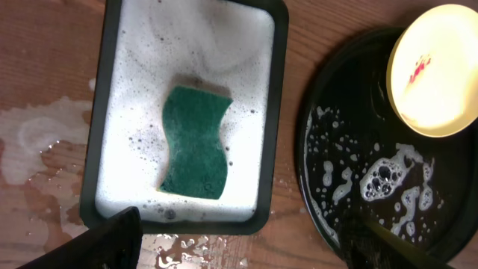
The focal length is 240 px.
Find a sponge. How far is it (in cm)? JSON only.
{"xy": [196, 142], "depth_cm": 25.5}
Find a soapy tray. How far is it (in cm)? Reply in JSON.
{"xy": [95, 149], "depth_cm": 24.3}
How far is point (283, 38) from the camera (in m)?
0.30
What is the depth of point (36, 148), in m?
0.24
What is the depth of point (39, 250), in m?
0.24
